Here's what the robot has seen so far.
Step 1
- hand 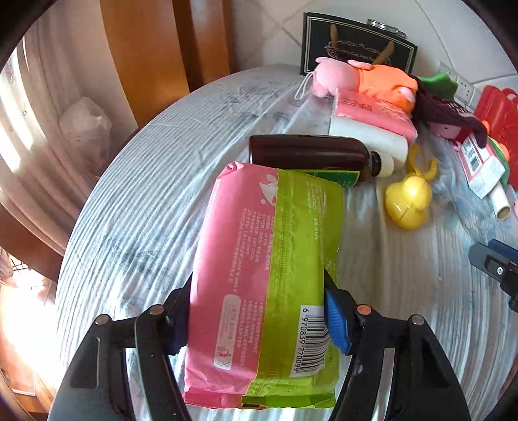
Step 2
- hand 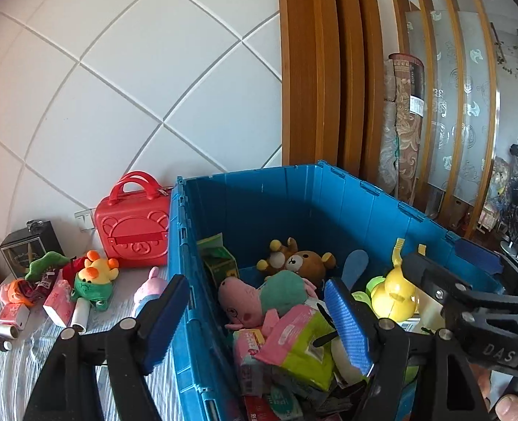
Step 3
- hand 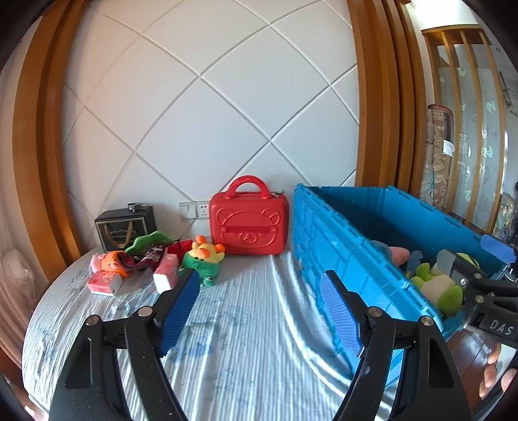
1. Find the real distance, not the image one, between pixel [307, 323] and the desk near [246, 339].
6.7 inches.
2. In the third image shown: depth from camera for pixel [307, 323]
18.6 inches.
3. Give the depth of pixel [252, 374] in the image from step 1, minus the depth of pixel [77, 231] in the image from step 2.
-23.9 inches.
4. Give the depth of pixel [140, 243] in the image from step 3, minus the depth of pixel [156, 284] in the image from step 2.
4.9 inches.
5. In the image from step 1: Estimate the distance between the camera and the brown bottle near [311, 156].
5.7 inches.
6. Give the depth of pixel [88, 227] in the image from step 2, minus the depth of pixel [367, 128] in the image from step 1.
19.9 inches.
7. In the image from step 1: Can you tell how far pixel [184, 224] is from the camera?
6.9 inches.
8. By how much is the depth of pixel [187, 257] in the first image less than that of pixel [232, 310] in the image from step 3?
14.4 inches.
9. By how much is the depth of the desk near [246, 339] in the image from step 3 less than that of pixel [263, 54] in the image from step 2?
11.1 inches.
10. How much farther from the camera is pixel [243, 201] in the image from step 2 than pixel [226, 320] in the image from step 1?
20.2 inches.
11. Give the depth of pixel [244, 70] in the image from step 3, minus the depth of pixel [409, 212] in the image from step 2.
12.6 inches.
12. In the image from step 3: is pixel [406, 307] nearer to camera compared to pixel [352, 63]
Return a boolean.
True
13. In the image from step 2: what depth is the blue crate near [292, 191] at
24.9 inches.
